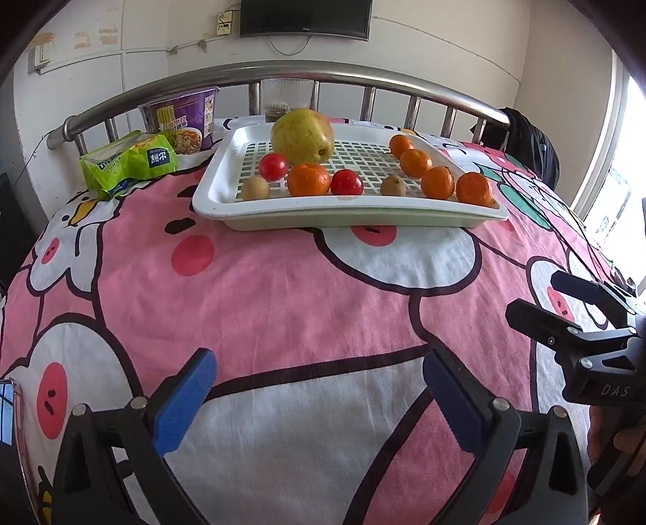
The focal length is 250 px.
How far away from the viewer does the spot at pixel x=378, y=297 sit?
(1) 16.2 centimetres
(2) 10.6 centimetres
1
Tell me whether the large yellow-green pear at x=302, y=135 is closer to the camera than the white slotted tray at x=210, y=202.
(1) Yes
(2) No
2
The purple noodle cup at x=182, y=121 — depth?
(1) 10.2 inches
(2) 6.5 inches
1
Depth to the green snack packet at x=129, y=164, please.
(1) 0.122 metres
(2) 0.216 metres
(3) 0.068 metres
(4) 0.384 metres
2
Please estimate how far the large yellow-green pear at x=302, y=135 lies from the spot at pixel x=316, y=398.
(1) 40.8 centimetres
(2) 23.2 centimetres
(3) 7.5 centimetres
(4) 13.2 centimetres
2
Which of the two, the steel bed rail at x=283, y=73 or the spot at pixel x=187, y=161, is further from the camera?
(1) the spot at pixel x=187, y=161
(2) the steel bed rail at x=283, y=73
2
